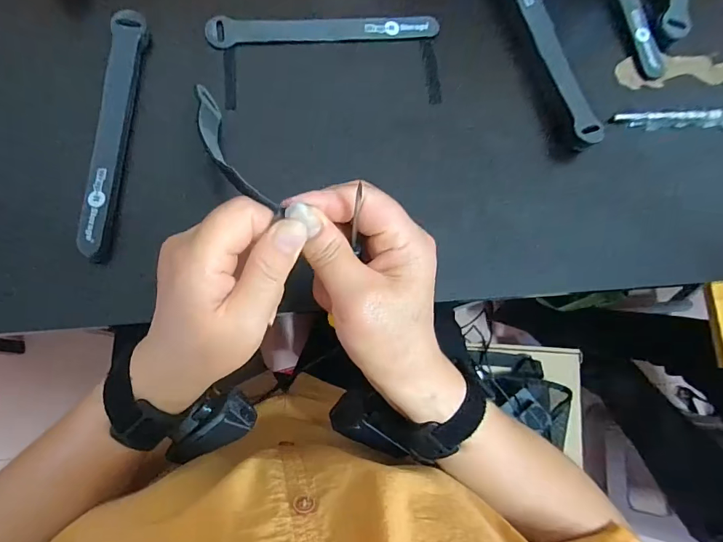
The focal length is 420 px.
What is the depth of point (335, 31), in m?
0.357
